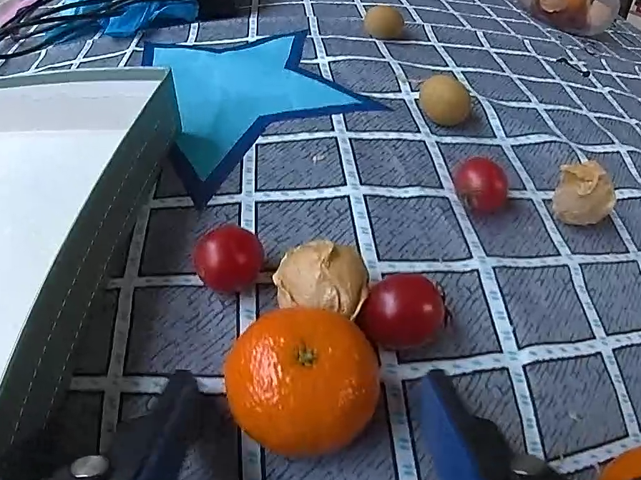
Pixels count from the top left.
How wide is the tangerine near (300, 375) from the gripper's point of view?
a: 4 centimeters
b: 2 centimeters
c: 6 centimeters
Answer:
a
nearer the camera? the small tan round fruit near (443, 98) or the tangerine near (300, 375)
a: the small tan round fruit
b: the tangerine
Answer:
b
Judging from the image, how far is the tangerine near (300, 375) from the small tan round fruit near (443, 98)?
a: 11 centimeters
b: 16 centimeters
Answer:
b
